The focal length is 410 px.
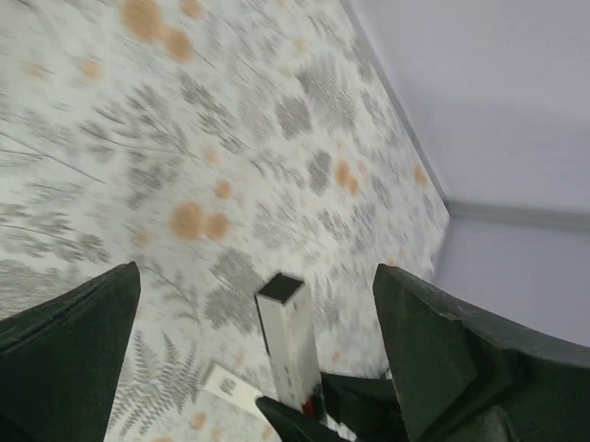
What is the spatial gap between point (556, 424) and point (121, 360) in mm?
115

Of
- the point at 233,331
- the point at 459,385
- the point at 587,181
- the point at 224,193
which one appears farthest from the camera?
the point at 587,181

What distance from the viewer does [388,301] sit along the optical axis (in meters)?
0.138

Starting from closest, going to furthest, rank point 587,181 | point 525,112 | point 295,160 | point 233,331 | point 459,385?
point 459,385, point 233,331, point 295,160, point 525,112, point 587,181

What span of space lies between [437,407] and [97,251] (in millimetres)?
297

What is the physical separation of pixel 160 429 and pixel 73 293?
357 mm

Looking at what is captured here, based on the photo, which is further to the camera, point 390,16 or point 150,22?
point 390,16

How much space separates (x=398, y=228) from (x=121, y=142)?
587 mm

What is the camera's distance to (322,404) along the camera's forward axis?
0.312 metres

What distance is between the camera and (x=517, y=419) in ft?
0.235

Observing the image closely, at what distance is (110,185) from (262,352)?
29.0 centimetres

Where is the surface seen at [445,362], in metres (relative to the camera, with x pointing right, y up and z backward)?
(0.034, -0.033, -0.097)

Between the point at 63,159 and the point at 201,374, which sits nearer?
the point at 63,159

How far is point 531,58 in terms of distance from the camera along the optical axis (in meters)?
0.585

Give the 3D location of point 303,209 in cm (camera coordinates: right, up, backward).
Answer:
(1.0, 1.5, -54.6)

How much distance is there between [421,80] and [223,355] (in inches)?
21.00

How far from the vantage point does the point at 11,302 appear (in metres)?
0.277

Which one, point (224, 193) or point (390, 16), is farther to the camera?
point (390, 16)

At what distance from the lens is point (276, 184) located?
49.6 cm

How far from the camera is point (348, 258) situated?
0.661m

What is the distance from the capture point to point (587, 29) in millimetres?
521

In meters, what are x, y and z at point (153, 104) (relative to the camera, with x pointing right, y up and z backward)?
(-0.123, 0.101, -0.349)

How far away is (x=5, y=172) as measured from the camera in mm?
265
